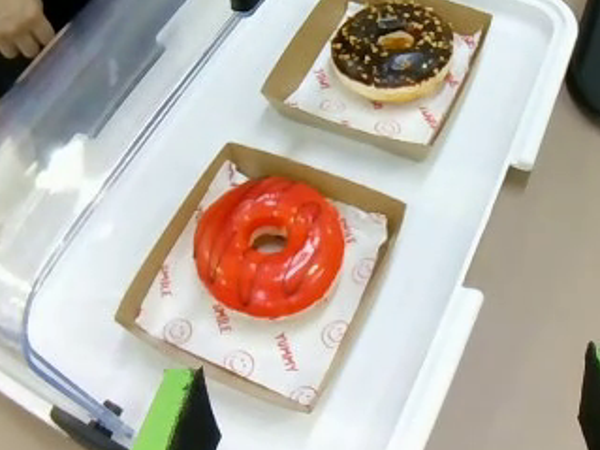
**does the spot at pixel 53,426 exceed 50 cm in distance from the camera
Format: JSON**
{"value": false}

**Depth to the spot at pixel 561,117, please. Measure in centimetres. Format: JSON**
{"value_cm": 48.3}

**Please report the distance between the lens and the spot at pixel 450,424. Measure in centimetres. Format: JSON**
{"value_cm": 37.9}

**Please tell me the depth of the spot at pixel 243,343 as seen from the camera. Measure in centimetres. Format: JSON**
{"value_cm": 40.9}

